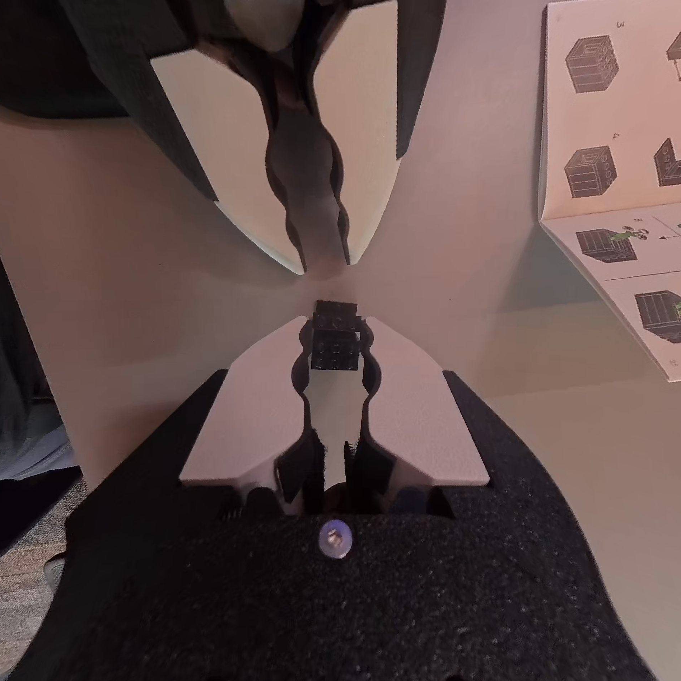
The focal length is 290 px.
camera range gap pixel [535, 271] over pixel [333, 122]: 79 mm
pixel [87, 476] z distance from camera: 190 mm
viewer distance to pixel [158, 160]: 149 mm
